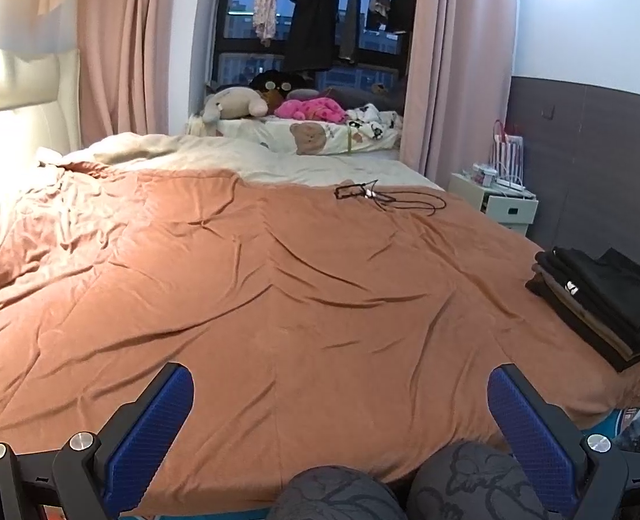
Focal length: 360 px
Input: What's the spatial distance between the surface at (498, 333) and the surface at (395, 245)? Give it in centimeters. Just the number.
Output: 37.3
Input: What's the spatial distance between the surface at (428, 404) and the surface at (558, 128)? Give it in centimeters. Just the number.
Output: 188.4
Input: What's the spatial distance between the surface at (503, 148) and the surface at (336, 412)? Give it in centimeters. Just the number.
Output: 194.6
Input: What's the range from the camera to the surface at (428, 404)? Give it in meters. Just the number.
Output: 0.419
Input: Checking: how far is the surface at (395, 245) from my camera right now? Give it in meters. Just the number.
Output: 0.878
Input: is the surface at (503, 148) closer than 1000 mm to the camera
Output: No
